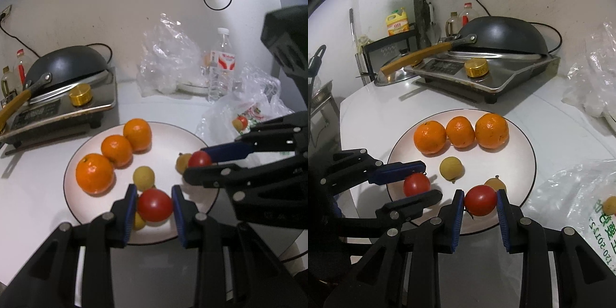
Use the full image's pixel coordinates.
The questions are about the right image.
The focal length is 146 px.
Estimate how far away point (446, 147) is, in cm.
19.9
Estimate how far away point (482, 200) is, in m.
0.11
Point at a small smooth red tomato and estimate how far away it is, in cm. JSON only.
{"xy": [480, 200], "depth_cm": 10.7}
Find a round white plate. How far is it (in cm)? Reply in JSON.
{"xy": [527, 144], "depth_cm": 17.1}
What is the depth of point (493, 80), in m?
0.21
